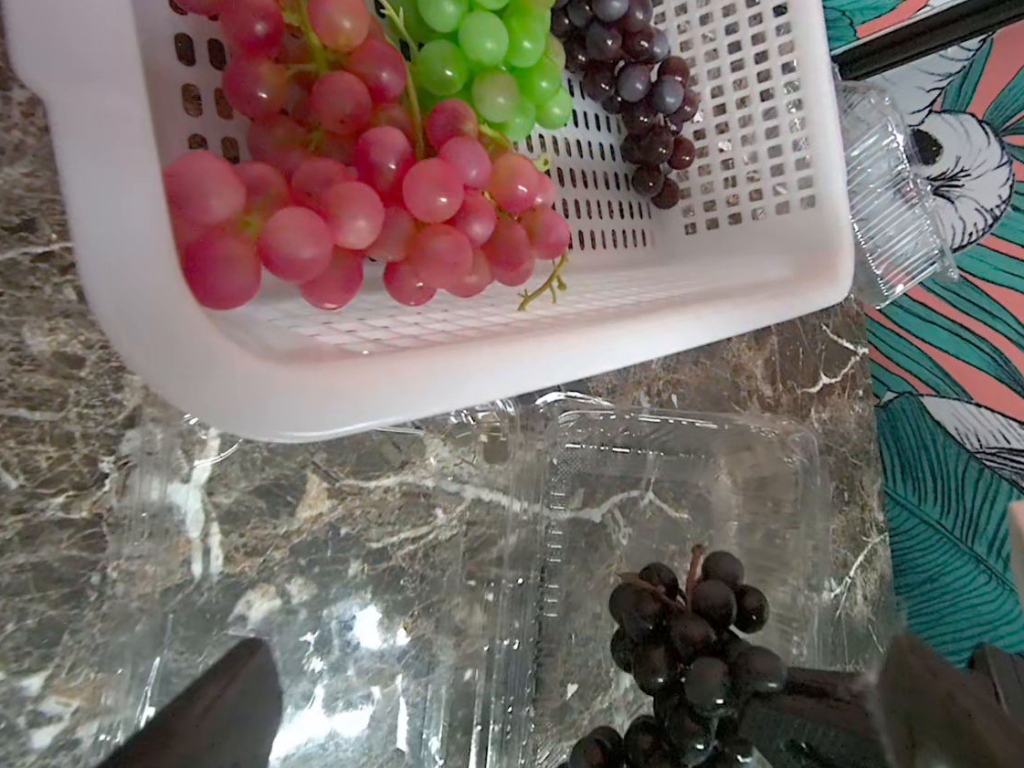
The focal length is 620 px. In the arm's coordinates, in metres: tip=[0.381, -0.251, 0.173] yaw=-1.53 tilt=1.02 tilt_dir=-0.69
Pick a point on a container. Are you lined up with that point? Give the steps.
Container: at (659, 471)
Where the gripper would land if lowered vertically: (222, 567)
Error right in the picture ~ 0.235 m
Error up in the picture ~ 0.026 m
Picture right, in the arm's axes = (cos(yaw), sin(yaw)) = (cos(-1.53), sin(-1.53)) = (0.041, -0.999)
Picture up, in the arm's axes = (-sin(yaw), cos(yaw)) = (0.999, 0.041)
Move = error right * picture right + error up * picture up = 0.235 * (0.041, -0.999) + 0.026 * (0.999, 0.041) = (0.036, -0.234) m
Goal = tip + move = (0.381, -0.251) + (0.036, -0.234) = (0.417, -0.485) m
Distance to move = sqrt(0.036**2 + (-0.234)**2) = 0.237 m
Lined up (within 0.02 m)? 0.237 >= 0.02, so no
